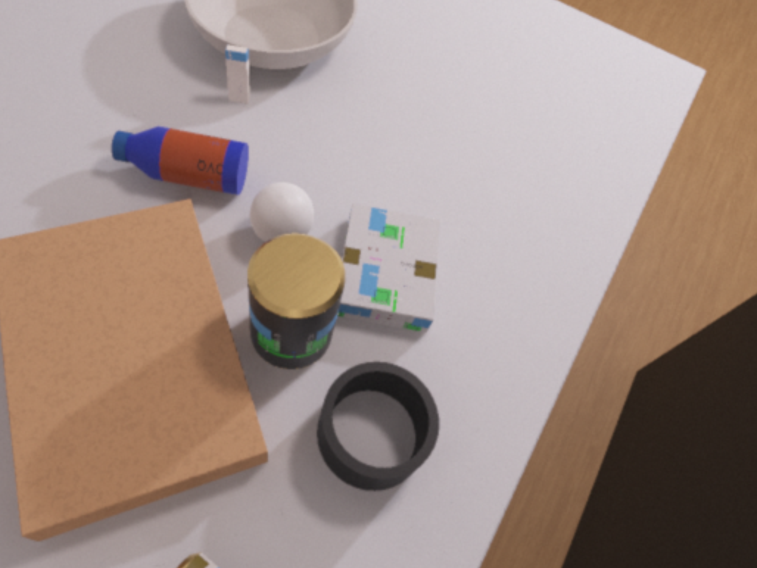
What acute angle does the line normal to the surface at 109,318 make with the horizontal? 90°
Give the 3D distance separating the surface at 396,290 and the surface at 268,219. 5.3 inches
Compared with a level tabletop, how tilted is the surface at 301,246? 0°
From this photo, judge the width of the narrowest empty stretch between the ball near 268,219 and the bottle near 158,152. 1.0 inches
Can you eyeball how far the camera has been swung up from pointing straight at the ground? 32°
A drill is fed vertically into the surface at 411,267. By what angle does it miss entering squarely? 0°
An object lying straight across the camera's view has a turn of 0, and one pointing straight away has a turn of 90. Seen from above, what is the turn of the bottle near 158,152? 6°
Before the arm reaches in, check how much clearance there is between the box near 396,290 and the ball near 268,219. 1.3 inches
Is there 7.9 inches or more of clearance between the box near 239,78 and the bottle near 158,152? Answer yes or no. no
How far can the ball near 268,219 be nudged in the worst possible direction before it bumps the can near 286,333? 1.7 inches
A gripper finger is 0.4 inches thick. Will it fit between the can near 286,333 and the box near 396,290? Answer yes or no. no
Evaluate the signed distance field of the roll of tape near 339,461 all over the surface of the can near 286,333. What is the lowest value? 1.3 inches
